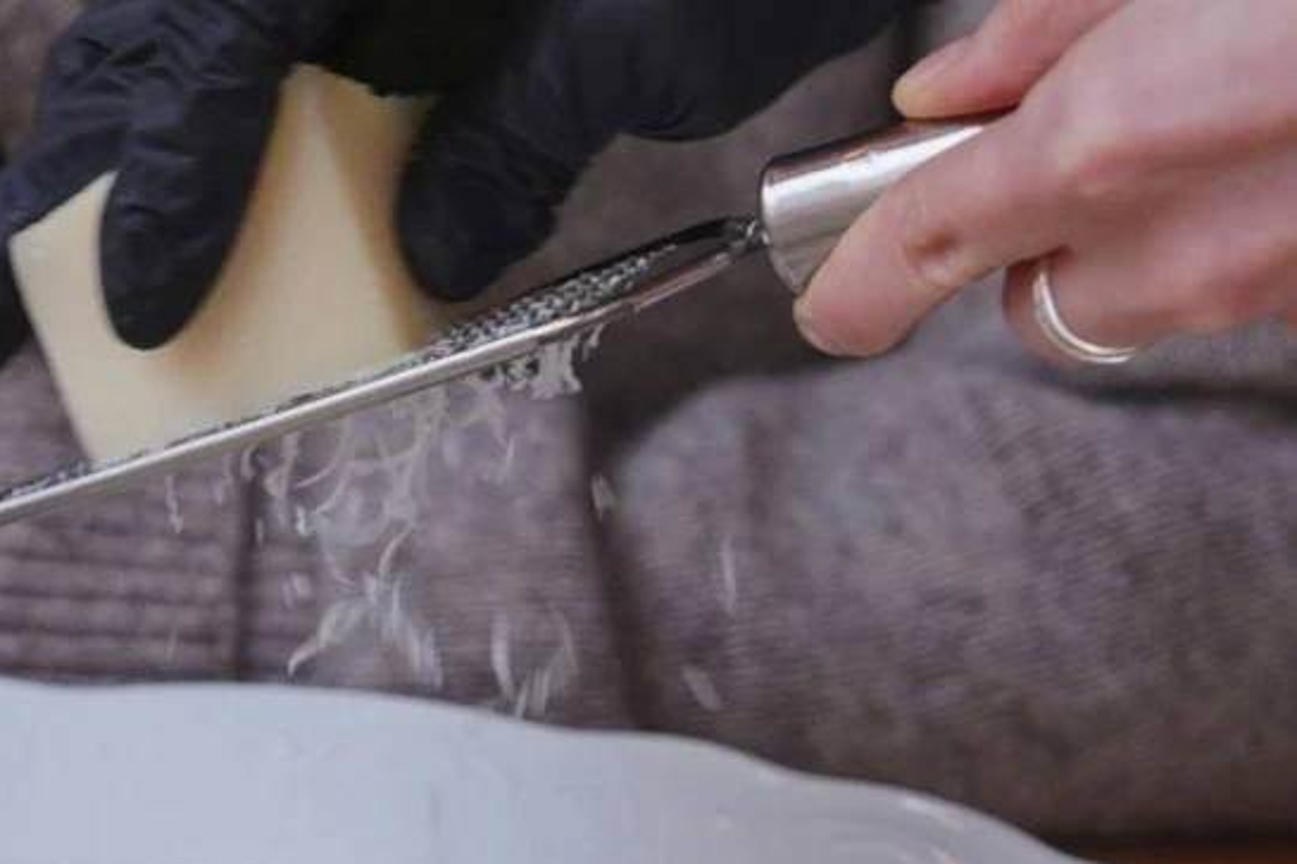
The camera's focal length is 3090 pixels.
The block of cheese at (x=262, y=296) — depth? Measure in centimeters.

Estimated at 49.7 centimeters.

